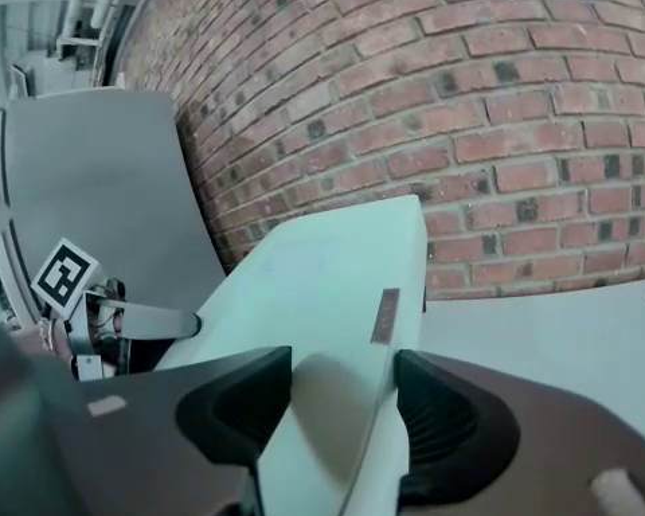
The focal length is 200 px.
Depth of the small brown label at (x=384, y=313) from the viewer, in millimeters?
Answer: approx. 102 millimeters
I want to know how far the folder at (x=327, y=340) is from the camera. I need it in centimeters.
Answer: approx. 10.6 centimeters
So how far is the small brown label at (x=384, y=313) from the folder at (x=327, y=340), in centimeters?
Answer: approx. 3.4 centimeters
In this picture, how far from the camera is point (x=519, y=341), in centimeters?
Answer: approx. 22.6 centimeters
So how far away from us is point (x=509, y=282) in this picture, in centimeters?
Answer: approx. 29.5 centimeters
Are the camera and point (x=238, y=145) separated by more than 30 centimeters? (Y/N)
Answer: Y
